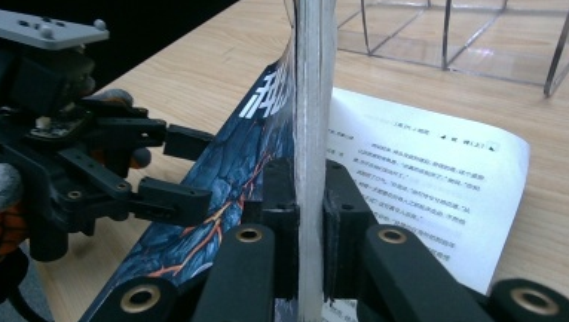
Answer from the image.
(1) Which of the two, the cover at pixel (235,169) or the box at pixel (473,30), is further from the camera? Use a full sentence.
Solution: When the cover at pixel (235,169) and the box at pixel (473,30) are compared by camera distance, the farther is the box.
(2) Less than 15 centimeters from the camera: is that where the surface at (309,229) is?
Solution: yep
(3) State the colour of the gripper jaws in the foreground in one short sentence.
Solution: The gripper jaws are black.
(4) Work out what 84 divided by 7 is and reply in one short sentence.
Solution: 84 divided by 7 is 12.
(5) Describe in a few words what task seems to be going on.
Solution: Handling an open book with grippers
(6) How far into the scene is the surface at (551,120), counting from the camera? Use a full sentence.
Solution: Seen from the camera, the surface at (551,120) lies at a depth of 22.2 centimeters.
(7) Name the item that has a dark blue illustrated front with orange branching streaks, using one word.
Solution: Book
